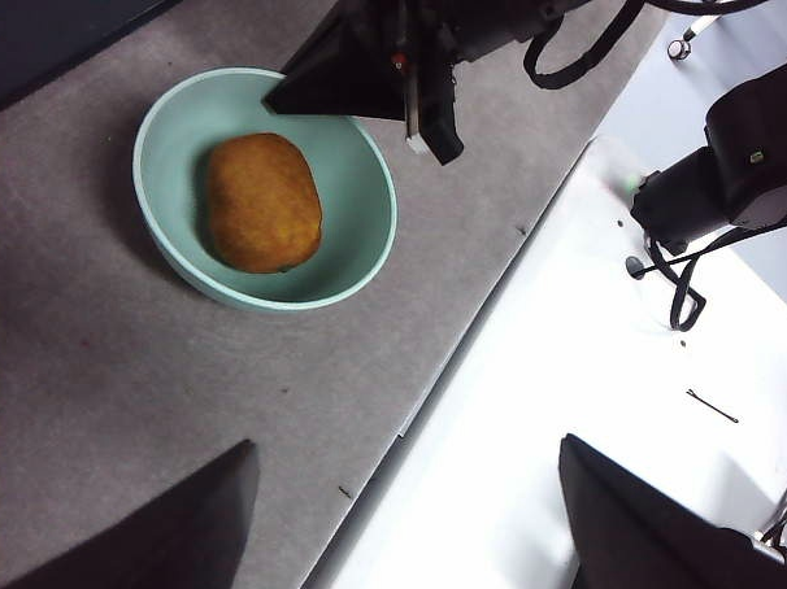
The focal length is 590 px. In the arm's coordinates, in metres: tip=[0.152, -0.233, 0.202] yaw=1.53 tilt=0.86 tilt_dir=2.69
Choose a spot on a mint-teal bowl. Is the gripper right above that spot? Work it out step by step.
Mint-teal bowl: at (214, 107)
Spot straight below the gripper: (248, 519)
Gap right in the image ≈ -0.045 m
Gap up in the image ≈ 0.182 m
Image right, in the arm's axes = (cos(yaw), sin(yaw)) = (cos(1.53), sin(1.53)) = (0.041, 0.999)
Image up, in the arm's axes = (-sin(yaw), cos(yaw)) = (-0.999, 0.041)
Move = gap right × image right + gap up × image up = -0.045 × (0.041, 0.999) + 0.182 × (-0.999, 0.041) = (-0.184, -0.037) m
Target = tip + move = (0.152, -0.233) + (-0.184, -0.037) = (-0.032, -0.270) m
Length of the move = √((-0.184)² + (-0.037)²) = 0.188 m
Lined up (within 0.02 m)? 0.188 ≥ 0.02, so no
